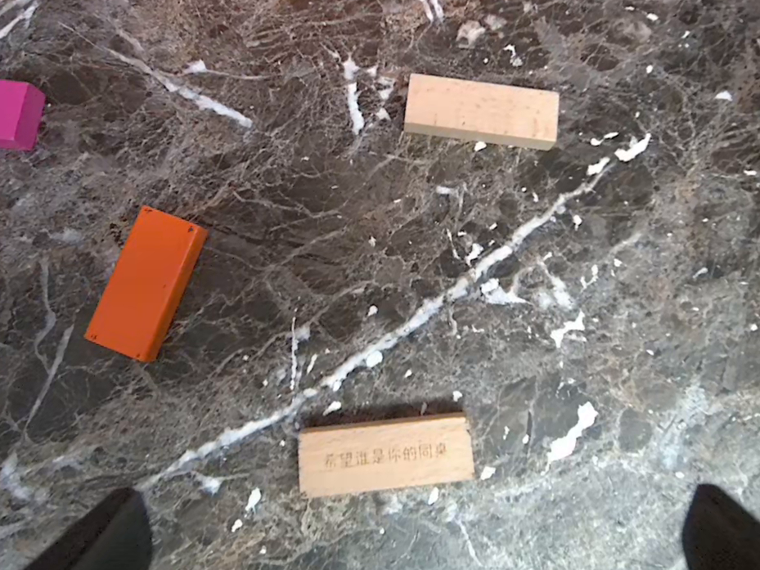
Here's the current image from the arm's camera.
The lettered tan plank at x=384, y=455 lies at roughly 236 mm from the camera.
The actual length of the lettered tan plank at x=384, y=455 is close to 74 mm.
